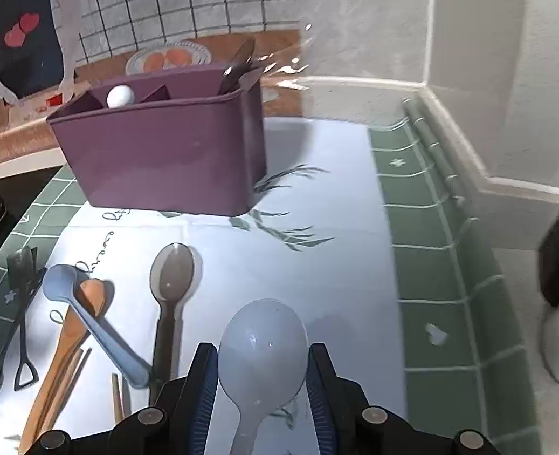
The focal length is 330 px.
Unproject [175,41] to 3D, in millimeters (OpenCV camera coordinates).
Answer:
(-121, -230, 344)

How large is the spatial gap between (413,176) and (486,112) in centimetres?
10.4

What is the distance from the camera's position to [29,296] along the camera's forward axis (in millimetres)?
223

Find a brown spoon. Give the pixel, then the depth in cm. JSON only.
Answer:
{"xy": [172, 269], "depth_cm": 23.4}

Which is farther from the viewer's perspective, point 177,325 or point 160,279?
point 160,279

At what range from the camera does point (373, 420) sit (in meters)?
0.070

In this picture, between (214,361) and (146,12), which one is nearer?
(214,361)

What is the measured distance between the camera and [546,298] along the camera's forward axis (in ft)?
0.623

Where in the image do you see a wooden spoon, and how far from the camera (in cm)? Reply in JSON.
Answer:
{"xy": [91, 296], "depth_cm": 21.2}

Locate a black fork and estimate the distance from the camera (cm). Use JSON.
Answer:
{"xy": [23, 269], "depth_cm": 24.4}

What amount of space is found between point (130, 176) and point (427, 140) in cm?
27.2

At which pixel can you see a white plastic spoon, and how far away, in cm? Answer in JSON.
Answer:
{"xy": [263, 350], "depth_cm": 11.5}

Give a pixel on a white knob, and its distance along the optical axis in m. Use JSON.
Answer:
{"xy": [121, 96], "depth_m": 0.214}

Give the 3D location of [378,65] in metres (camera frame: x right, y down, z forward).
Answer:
(0.116, -0.192, 0.344)

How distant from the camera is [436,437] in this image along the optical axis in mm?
66

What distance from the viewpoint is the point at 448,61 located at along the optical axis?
10.71 inches

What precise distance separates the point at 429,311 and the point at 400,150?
200mm

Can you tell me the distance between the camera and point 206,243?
0.824ft

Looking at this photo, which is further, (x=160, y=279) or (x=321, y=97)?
(x=321, y=97)

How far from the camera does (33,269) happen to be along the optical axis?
9.65 inches

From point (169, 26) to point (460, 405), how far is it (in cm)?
45.0

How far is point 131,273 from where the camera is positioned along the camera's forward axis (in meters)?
0.235

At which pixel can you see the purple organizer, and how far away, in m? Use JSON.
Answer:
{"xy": [166, 161], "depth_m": 0.244}
